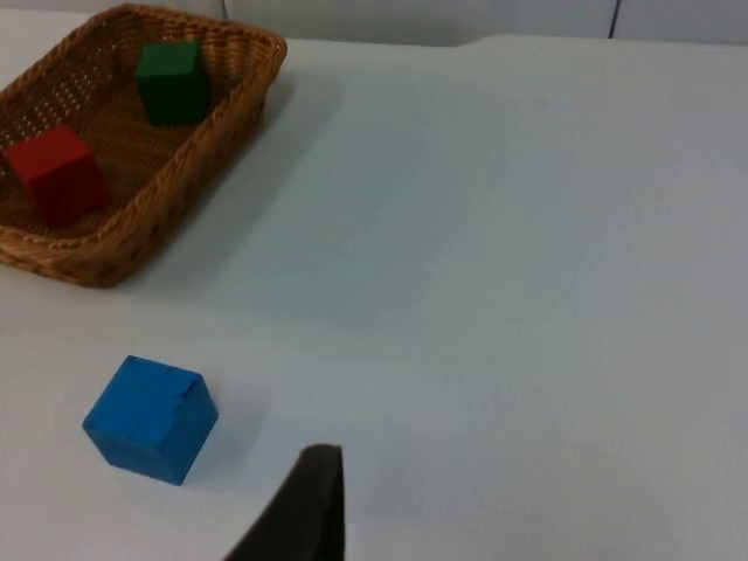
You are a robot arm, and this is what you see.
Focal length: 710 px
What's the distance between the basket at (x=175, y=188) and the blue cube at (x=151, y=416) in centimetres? Roughly 18.5 centimetres
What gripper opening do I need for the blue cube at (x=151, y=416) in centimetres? Roughly 6.7 centimetres
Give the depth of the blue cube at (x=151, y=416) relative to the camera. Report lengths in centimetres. Roughly 39.3 centimetres
